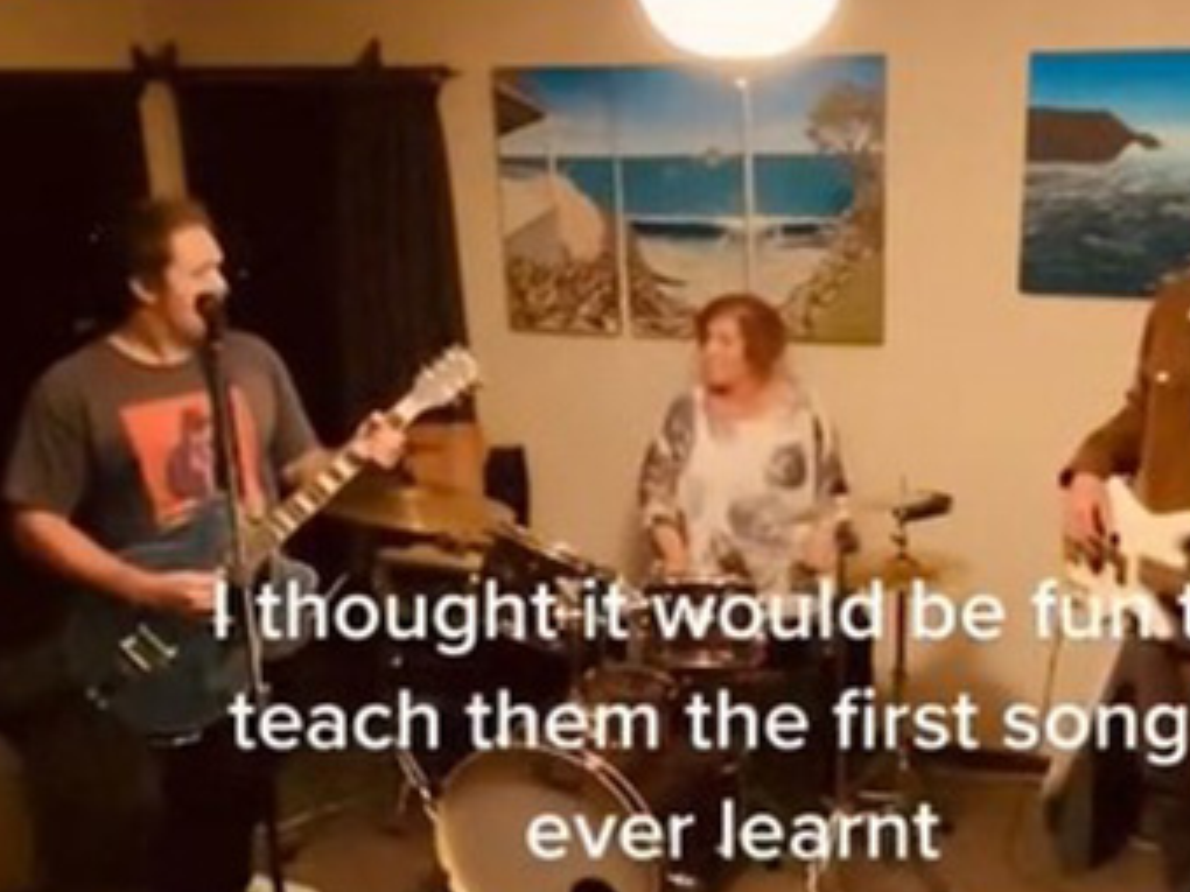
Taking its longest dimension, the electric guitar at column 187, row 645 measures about 0.99 m.
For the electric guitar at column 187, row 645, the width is 0.33 m.
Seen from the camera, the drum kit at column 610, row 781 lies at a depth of 4.25 m.
